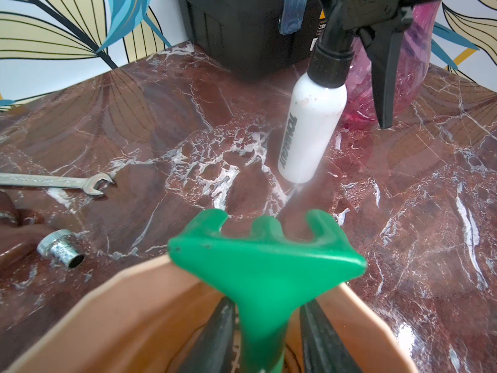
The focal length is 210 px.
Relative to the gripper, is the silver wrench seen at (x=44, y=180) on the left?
Yes
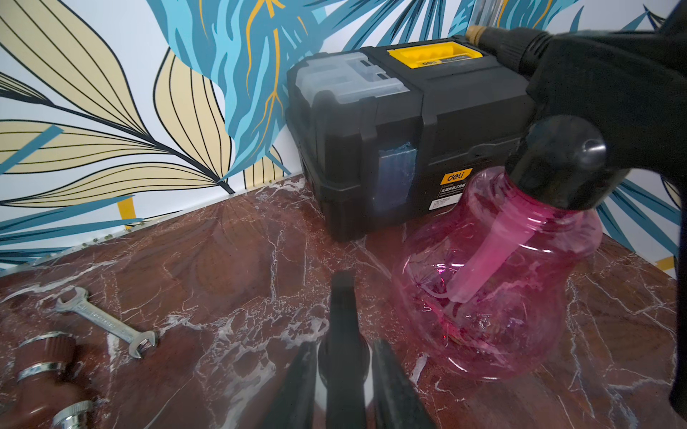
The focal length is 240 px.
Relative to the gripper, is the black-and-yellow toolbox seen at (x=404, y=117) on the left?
No
